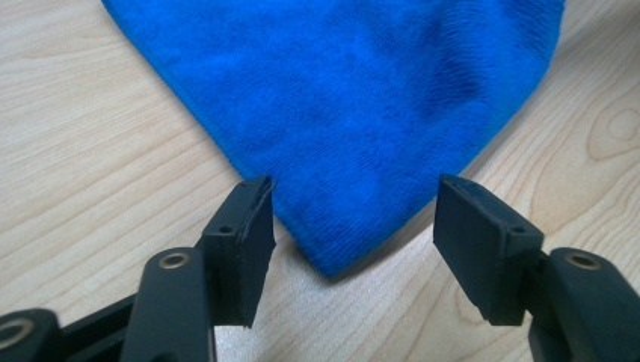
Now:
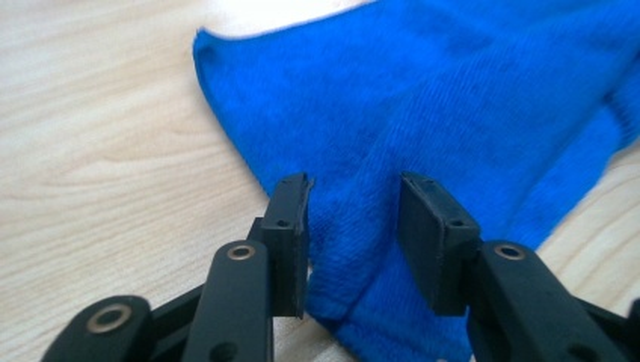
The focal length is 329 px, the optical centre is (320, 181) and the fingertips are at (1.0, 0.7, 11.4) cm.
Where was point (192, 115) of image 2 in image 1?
[98, 25]
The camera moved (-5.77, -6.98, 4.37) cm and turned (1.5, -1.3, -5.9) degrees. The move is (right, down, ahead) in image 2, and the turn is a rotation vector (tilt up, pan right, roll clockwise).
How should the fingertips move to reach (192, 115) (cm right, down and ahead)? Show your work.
In image 1: (98, 25)
Lens distortion: small
With the camera's turn undone = (98, 25) rotated by (-1.5, 1.3, 5.9) degrees = (128, 17)
Disparity in y = 17 - 115 = -98 px
Pixels from centre = 17 - 181 = -164 px
Depth = (focal length * move down - pixels from centre * move ahead) / disparity = (329 * (-6.98) - (-164) * 4.37) / (-98) = (-2296.42 - (-716.68)) / (-98) = -1579.74 / (-98) = 16.1 cm
Right of the camera = (x - centre x) * depth / focal length = (192 - 320) * 16.1 / 329 = -6.3 cm
Down from the camera = (y - centre y) * depth / focal length = (115 - 181) * 16.1 / 329 = -3.2 cm
From the fingertips = (right, down, depth) - fingertips = (-6.3, -3.2, 16.1) - (1.0, 0.7, 11.4) = (-7.3, -3.9, 4.7) cm
Between the fingers? no
